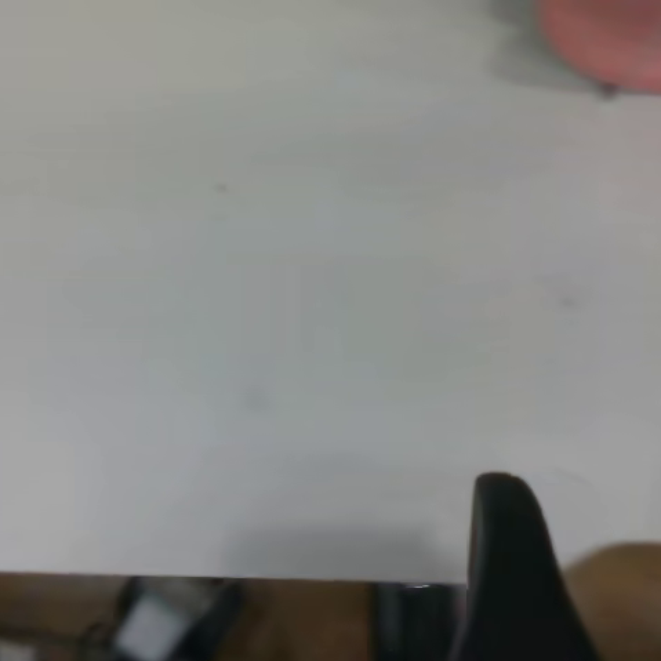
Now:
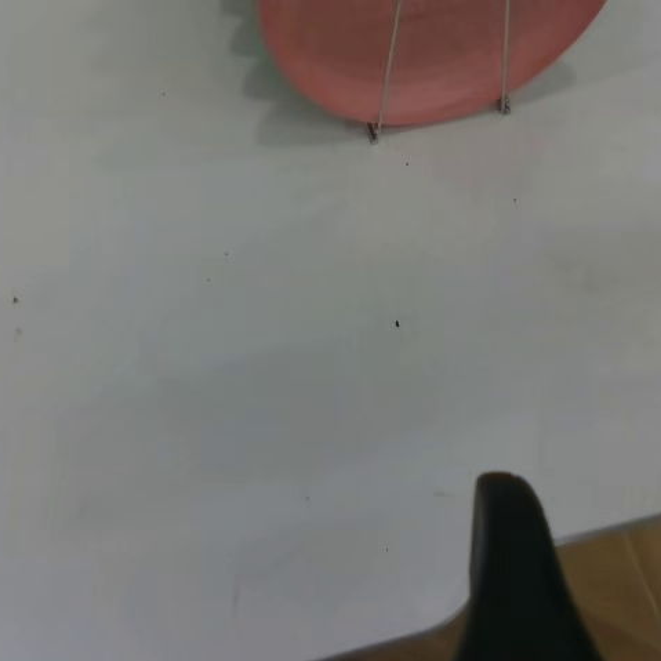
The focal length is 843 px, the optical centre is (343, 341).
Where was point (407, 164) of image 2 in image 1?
[634, 132]
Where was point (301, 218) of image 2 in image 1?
[512, 165]
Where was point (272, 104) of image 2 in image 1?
[516, 32]
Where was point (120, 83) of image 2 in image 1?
out of view
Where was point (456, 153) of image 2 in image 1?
out of view
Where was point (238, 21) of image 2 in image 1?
out of view
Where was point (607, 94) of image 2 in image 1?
out of view
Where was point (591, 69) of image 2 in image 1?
out of view
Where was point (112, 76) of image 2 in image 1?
out of view
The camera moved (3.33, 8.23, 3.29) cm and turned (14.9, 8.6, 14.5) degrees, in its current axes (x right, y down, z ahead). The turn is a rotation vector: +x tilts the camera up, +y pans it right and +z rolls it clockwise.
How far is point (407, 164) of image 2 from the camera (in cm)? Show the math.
Match in image 1: (634, 132)
Lens distortion: small
Corrected for the turn = (634, 132) rotated by (-14.9, -8.6, -14.5) degrees = (461, 311)
Shift in y = 311 − 164 = 147 px
Pixels from centre = 311 − 341 = -30 px
Depth = (focal length × move down − pixels from centre × move ahead) / shift = (843 × 8.23 − (-30) × 3.29) / 147 = (6937.89 − (-98.7)) / 147 = 7036.59 / 147 = 47.9 cm
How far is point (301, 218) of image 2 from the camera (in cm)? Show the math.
Match in image 1: (512, 165)
Lens distortion: small
Corrected for the turn = (512, 165) rotated by (-14.9, -8.6, -14.5) degrees = (361, 366)
Shift in y = 366 − 218 = 148 px
Pixels from centre = 366 − 341 = 25 px
Depth = (focal length × move down − pixels from centre × move ahead) / shift = (843 × 8.23 − 25 × 3.29) / 148 = (6937.89 − 82.25) / 148 = 6855.64 / 148 = 46.3 cm
